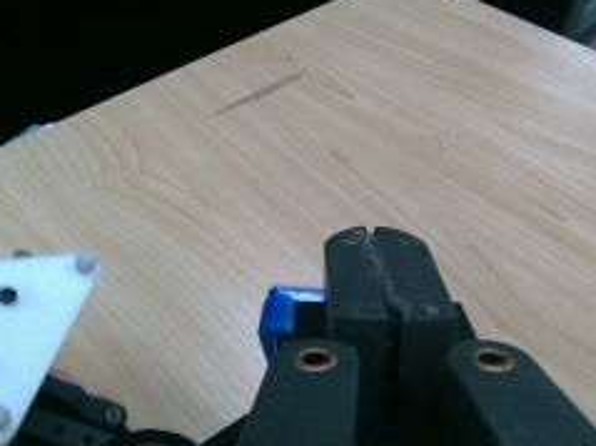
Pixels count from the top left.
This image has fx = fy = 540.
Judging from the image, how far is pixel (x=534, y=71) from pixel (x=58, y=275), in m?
0.394 meters
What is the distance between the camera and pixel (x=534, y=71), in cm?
42.1 centimeters
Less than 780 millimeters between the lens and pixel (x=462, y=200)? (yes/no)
yes
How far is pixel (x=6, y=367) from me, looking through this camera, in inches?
4.9 inches
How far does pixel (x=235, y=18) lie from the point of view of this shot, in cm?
85.1 centimeters
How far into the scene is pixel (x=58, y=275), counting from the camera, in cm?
14.8 centimeters
